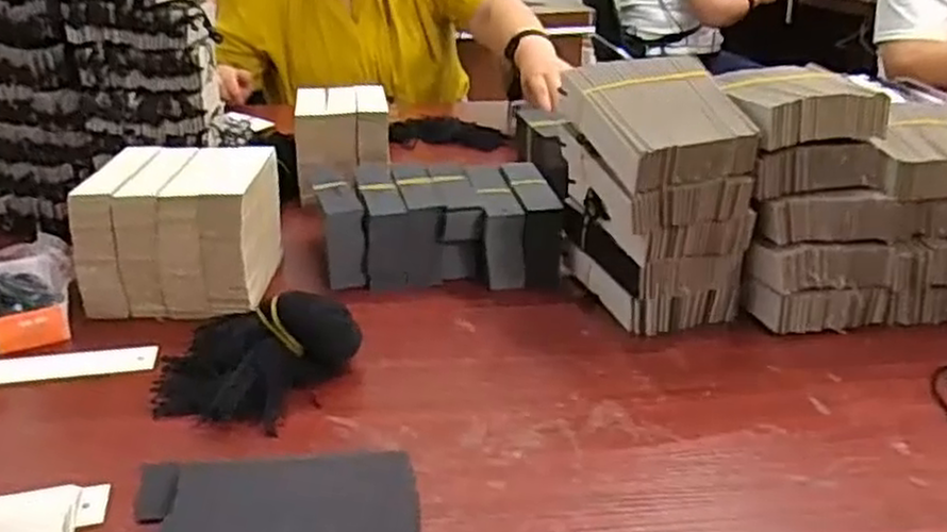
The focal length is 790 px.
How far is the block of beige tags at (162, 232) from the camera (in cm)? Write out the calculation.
Edge pixels: (69, 228), (281, 228)
True span ≈ 17.9 cm
Apparent span = 281 - 69 = 212 px
Depth = focal length * true span / apparent span = 790 * 17.9 / 212 = 66.7 cm
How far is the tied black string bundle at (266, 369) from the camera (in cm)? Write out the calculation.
Edge pixels: (153, 415), (361, 331)
True span ≈ 14.9 cm
Apparent span = sqrt((361 - 153)^2 + (415 - 331)^2) = 224 px
Depth = focal length * true span / apparent span = 790 * 14.9 / 224 = 52.5 cm
